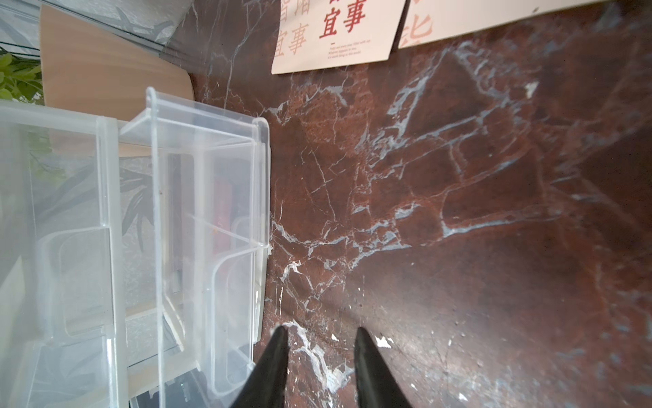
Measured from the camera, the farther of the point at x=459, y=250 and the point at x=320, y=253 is the point at x=320, y=253.
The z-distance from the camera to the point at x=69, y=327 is 0.18 m.
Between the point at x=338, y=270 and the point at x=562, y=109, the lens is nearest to the point at x=562, y=109.
